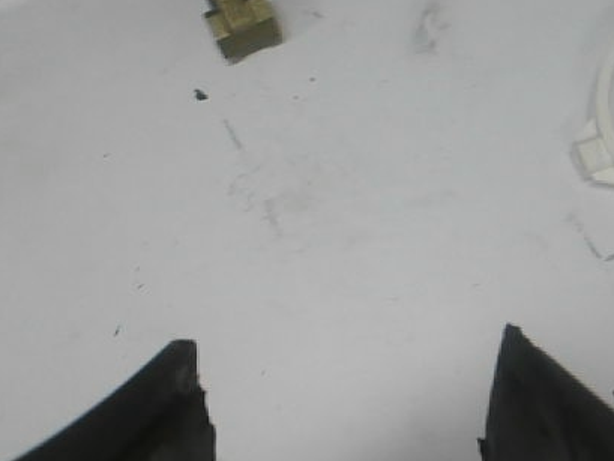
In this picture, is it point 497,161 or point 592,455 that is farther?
point 497,161

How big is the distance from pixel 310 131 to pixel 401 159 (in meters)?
0.051

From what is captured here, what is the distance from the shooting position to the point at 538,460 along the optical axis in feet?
0.324

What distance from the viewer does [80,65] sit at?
0.421m

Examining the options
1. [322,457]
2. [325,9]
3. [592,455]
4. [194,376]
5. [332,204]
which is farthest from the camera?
[325,9]

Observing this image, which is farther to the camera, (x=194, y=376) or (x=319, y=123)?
(x=319, y=123)

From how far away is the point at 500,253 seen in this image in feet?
1.161

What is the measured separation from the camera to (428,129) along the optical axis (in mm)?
376

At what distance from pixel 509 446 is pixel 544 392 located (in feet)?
0.051

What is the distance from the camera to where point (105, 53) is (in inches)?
16.53

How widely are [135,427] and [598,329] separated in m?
0.291

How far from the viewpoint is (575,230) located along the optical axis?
35.0 centimetres

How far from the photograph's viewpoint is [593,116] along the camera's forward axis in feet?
1.168

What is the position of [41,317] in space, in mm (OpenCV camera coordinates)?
(-134, 44, 387)

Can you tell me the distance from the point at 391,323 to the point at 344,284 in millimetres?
30

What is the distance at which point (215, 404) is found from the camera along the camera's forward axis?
0.360 meters

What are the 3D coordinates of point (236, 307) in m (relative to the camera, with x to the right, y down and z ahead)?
(-0.035, 0.038, 0.371)

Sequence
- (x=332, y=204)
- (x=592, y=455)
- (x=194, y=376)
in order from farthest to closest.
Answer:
1. (x=332, y=204)
2. (x=194, y=376)
3. (x=592, y=455)

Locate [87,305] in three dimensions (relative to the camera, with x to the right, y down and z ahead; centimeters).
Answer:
(-11.1, 3.8, 38.4)

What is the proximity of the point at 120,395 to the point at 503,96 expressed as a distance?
0.313 metres

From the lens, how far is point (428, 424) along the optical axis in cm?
34.0

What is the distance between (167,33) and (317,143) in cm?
10.9
